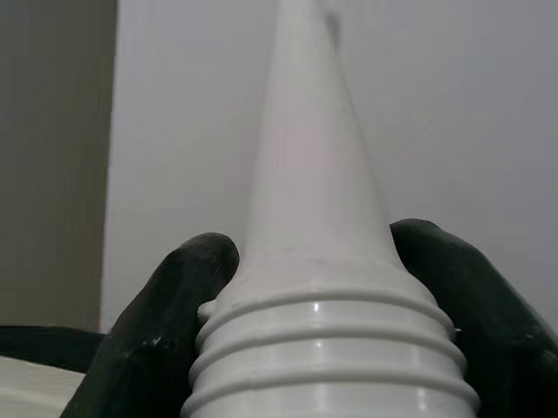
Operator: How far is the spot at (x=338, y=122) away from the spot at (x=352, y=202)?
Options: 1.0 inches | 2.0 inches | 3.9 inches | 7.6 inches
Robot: 1.0 inches
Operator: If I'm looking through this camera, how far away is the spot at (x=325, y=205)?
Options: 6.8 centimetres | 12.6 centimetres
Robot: 6.8 centimetres
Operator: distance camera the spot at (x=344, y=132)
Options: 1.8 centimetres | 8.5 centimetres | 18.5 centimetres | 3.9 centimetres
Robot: 8.5 centimetres
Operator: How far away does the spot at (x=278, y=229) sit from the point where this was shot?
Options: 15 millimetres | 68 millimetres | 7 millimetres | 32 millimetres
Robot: 68 millimetres
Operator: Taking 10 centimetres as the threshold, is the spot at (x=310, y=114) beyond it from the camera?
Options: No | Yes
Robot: No
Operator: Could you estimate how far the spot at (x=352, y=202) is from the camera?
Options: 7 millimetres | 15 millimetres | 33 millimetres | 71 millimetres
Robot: 71 millimetres
